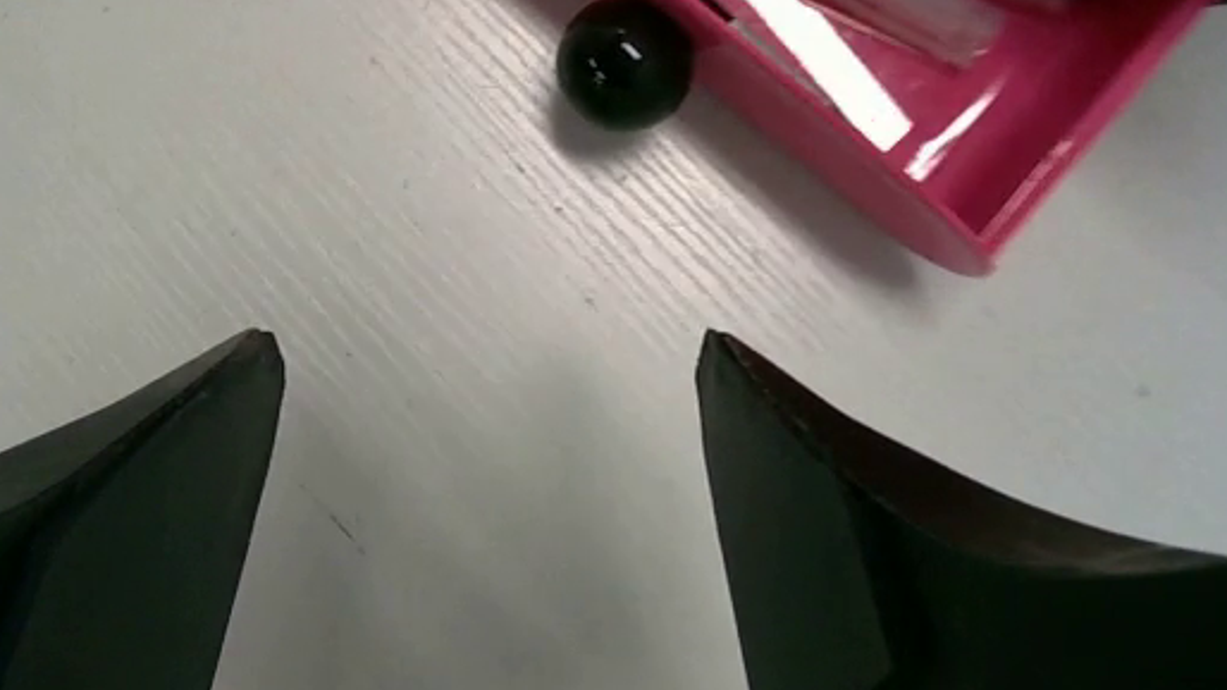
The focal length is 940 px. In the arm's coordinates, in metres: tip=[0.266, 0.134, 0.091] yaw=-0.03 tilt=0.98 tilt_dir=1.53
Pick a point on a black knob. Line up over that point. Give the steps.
Black knob: pixel (626, 58)
Where the gripper would land: (496, 348)
Gap right in the image ~ 0.027 m
Gap up in the image ~ 0.062 m
Image right, in the arm's axes = (cos(yaw), sin(yaw)) = (cos(-0.03), sin(-0.03)) = (1.000, -0.030)
Image up, in the arm's axes = (-sin(yaw), cos(yaw)) = (0.030, 1.000)
Move = gap right * image right + gap up * image up = 0.027 * (1.000, -0.030) + 0.062 * (0.030, 1.000) = (0.029, 0.061) m
New position = tip + move = (0.266, 0.134) + (0.029, 0.061) = (0.295, 0.195) m
Length of the move = sqrt(0.029**2 + 0.061**2) = 0.068 m
Lined up already (within 0.02 m)? 0.068 >= 0.02, so no
